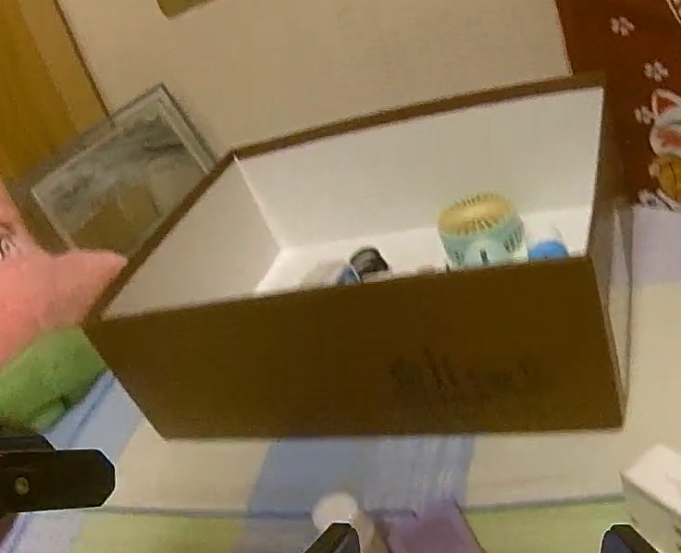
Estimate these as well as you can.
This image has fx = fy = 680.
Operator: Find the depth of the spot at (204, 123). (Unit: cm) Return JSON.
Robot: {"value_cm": 82.1}
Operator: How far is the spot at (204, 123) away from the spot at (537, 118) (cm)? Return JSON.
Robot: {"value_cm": 44.6}
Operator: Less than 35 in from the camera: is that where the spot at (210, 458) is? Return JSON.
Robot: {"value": true}
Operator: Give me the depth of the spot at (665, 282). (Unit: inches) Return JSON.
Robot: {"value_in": 17.1}
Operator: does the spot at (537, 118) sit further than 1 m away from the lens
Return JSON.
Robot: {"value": false}
